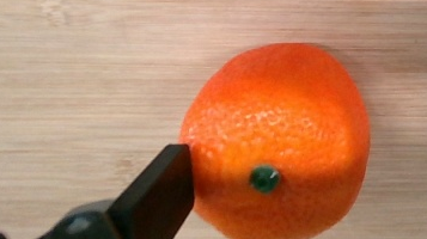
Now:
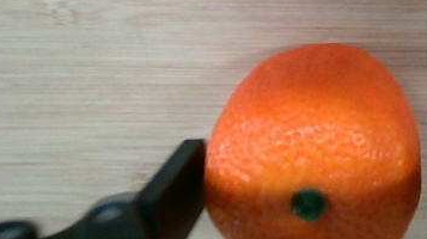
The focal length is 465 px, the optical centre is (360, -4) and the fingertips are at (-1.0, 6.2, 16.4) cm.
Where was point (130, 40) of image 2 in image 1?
[117, 39]
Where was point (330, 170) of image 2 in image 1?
[282, 148]
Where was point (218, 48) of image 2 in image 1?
[194, 47]
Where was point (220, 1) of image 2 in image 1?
[196, 6]
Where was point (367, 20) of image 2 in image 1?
[327, 23]
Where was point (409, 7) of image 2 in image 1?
[363, 11]
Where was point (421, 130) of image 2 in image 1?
[374, 121]
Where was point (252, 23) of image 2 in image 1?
[225, 25]
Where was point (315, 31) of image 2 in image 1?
[280, 32]
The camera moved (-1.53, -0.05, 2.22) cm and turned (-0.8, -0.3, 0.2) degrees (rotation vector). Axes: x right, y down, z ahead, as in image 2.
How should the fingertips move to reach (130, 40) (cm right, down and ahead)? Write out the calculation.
Same point in image 1: (117, 39)
Lens distortion: small
Corrected for the turn = (117, 39) rotated by (0.8, 0.3, -0.2) degrees = (121, 33)
Shift in x = 121 − 130 = -9 px, too small to triangulate
Depth by eye ≈ 17.5 cm
Right of the camera = (x − centre x) × depth ÷ focal length = (130 − 360) × 17.5 ÷ 465 = -8.7 cm
Down from the camera = (y − centre y) × depth ÷ focal length = (40 − (-4)) × 17.5 ÷ 465 = 1.7 cm
From the fingertips = (right, down, depth) − fingertips = (-8.7, 1.7, 17.5) − (-1.0, 6.2, 16.4) = (-7.7, -4.5, 1.1) cm
Between the fingers? no
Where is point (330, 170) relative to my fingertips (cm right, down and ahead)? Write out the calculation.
Same point in image 1: (282, 148)
Lens distortion: small
Corrected for the turn = (282, 148) rotated by (0.8, 0.3, -0.2) degrees = (285, 141)
Shift in x = 285 − 330 = -45 px
Pixels from centre = 285 − 360 = -75 px
Depth = (focal length × move right − pixels from centre × move ahead) ÷ shift = (465 × (-1.53) − (-75) × 2.22) ÷ (-45) = (-711.45 − (-166.5)) ÷ (-45) = -544.95 ÷ (-45) = 12.1 cm
Right of the camera = (x − centre x) × depth ÷ focal length = (330 − 360) × 12.1 ÷ 465 = -0.8 cm
Down from the camera = (y − centre y) × depth ÷ focal length = (170 − (-4)) × 12.1 ÷ 465 = 4.5 cm
From the fingertips = (right, down, depth) − fingertips = (-0.8, 4.5, 12.1) − (-1.0, 6.2, 16.4) = (0.2, -1.7, -4.3) cm
Between the fingers? no
